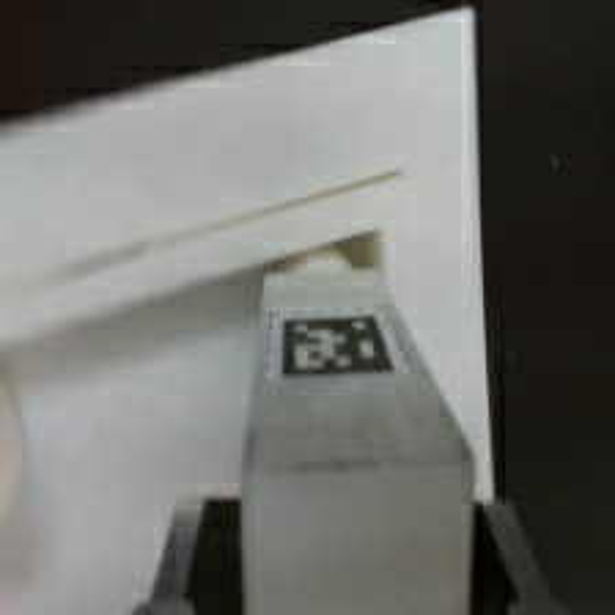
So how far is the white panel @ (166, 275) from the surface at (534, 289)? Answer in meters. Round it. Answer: 0.12 m.
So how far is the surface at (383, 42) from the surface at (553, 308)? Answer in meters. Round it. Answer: 0.09 m.
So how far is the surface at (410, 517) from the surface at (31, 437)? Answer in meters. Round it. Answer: 0.13 m.
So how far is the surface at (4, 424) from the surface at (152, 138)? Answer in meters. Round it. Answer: 0.08 m.
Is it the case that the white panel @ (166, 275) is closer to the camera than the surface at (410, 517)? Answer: No.
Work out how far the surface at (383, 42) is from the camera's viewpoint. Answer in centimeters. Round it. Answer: 11 cm.
